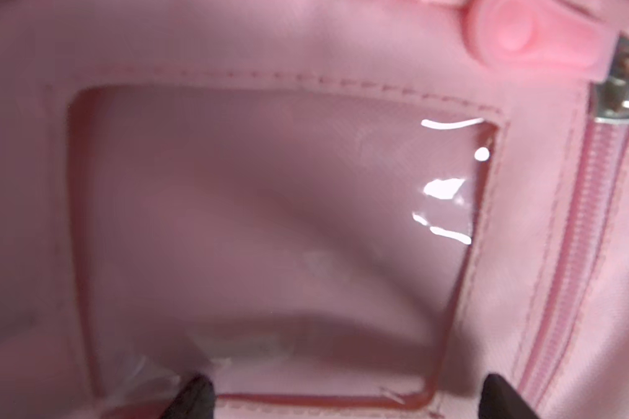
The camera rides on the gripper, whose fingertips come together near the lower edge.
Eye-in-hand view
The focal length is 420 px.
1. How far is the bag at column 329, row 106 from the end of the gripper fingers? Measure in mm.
63
